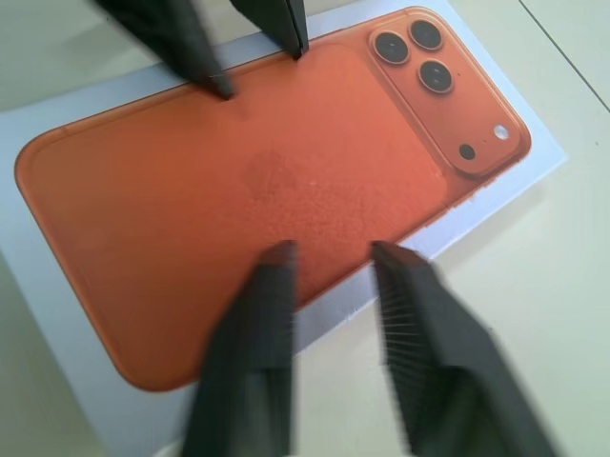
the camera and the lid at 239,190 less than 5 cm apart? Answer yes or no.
No
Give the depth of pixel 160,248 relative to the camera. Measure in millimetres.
Around 98 mm
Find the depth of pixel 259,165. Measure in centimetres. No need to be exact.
Around 11 cm
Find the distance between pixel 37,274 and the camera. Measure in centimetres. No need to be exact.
Around 9 cm
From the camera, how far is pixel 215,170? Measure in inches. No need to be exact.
Around 4 in
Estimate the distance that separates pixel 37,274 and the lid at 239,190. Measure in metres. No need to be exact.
Around 0.05 m
